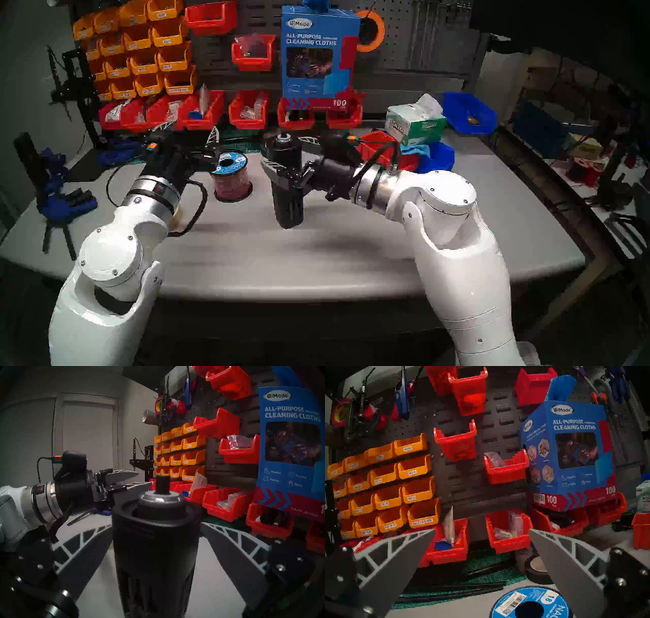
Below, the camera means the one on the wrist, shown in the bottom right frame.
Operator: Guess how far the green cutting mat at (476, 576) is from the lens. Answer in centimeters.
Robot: Roughly 38.8 cm.
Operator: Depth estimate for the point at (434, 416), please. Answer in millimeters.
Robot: About 493 mm.
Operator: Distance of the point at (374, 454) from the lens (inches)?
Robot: Roughly 16.4 in.
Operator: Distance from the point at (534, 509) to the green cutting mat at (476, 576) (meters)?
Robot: Around 0.249 m, point to point.
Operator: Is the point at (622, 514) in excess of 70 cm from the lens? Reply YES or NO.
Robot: NO
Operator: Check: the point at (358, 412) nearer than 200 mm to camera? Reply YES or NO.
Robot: NO
